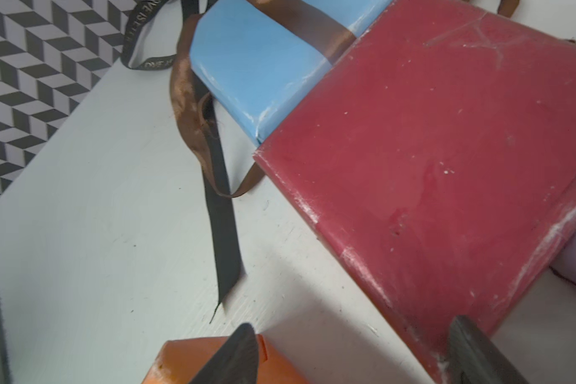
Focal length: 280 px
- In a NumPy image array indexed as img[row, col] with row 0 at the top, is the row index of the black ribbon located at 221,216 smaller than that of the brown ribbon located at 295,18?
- No.
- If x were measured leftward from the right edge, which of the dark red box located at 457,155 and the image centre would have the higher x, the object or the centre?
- The centre.
